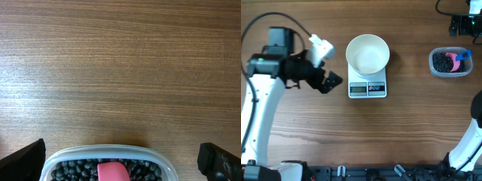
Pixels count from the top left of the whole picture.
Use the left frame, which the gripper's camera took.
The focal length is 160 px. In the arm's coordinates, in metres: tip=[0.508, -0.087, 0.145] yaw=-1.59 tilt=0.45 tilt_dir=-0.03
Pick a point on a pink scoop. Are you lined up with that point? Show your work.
Pink scoop: at (112, 171)
Where the gripper would land: (123, 115)
Gap right in the picture ≈ -0.013 m
Gap up in the picture ≈ -0.056 m
Picture right, in the arm's axes = (cos(yaw), sin(yaw)) = (cos(-1.59), sin(-1.59)) = (-0.019, -1.000)
Picture up, in the arm's axes = (-sin(yaw), cos(yaw)) = (1.000, -0.019)
Move = gap right · picture right + gap up · picture up = -0.013 · (-0.019, -1.000) + (-0.056) · (1.000, -0.019) = (-0.056, 0.014) m
Goal = tip + move = (0.508, -0.087) + (-0.056, 0.014) = (0.452, -0.073) m
Distance to move = √((-0.056)² + 0.014²) = 0.058 m
Lined up (within 0.02 m)? 0.058 ≥ 0.02, so no
